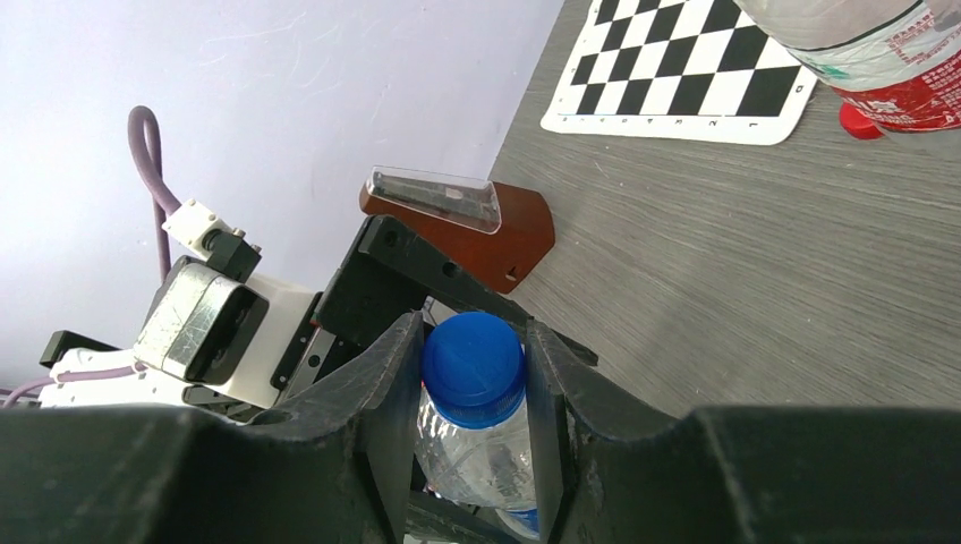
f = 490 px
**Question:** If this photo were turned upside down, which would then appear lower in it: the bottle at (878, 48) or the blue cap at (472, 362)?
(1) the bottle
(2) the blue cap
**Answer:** (1)

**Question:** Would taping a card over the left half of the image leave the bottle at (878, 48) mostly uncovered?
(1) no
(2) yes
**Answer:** (2)

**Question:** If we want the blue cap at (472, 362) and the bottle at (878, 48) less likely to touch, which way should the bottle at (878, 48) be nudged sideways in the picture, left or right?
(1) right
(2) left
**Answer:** (1)

